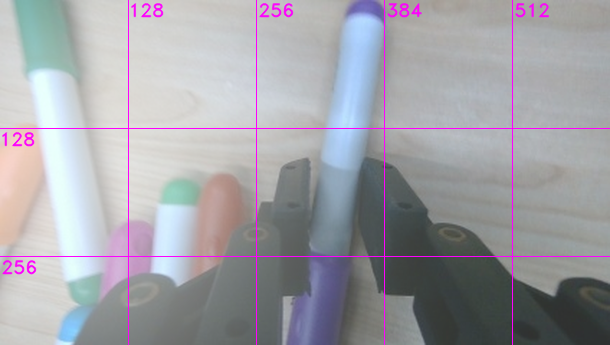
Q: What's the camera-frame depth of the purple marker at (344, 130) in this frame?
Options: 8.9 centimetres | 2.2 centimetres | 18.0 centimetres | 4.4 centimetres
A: 8.9 centimetres
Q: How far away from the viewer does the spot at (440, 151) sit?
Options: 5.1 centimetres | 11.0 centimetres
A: 11.0 centimetres
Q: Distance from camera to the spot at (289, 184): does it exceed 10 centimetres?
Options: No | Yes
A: No
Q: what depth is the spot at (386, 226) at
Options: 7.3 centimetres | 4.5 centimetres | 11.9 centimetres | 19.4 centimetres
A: 7.3 centimetres
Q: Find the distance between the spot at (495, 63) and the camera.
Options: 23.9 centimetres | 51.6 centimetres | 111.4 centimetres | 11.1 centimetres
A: 11.1 centimetres
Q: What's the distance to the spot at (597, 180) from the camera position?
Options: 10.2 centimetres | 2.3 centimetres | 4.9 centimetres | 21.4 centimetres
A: 10.2 centimetres
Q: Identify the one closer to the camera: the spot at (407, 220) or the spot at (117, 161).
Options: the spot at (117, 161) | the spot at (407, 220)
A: the spot at (407, 220)
